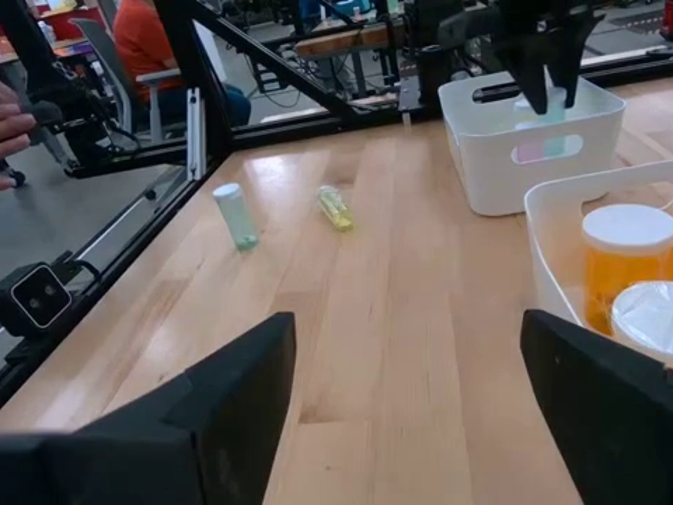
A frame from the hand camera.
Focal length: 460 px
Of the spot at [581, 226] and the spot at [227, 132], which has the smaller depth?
spot at [581, 226]
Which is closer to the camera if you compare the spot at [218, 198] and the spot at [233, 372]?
spot at [233, 372]
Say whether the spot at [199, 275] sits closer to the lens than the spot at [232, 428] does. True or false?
false
